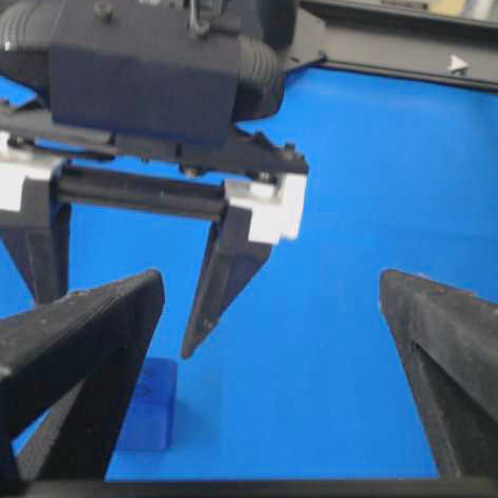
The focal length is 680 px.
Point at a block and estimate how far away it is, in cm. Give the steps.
Pixel: (151, 409)
Edge pixels: (143, 451), (160, 359)
Apparent size = √((160 − 143)² + (451 − 359)²) = 94 px
Real size ≈ 5.3 cm
Depth = focal length × real size ÷ apparent size = 680 × 5.3 ÷ 94 = 38.3 cm
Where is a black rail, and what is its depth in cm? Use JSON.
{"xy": [413, 47], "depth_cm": 79.6}
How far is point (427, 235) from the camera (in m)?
0.583
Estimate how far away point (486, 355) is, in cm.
10.3
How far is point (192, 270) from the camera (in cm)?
50.8
